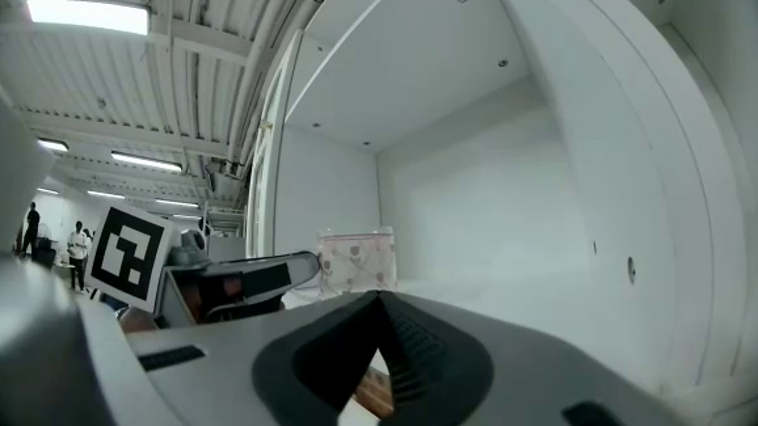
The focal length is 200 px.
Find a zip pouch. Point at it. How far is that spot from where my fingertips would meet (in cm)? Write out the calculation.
Where the fingertips would meet: at (366, 287), depth ~ 10.7 cm
Zip pouch: at (356, 258), depth ~ 19.4 cm
Forward = object depth - fingertip depth = 19.4 - 10.7 = 8.7 cm
Right of the fingertips ~ -1.6 cm
Down from the fingertips ~ 1.2 cm
Distance = sqrt(forward**2 + right**2 + down**2) = sqrt(8.7**2 + (-1.6)**2 + 1.2**2) = 8.9 cm
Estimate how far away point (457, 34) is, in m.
0.198
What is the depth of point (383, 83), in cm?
28.1
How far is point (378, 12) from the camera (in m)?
0.172
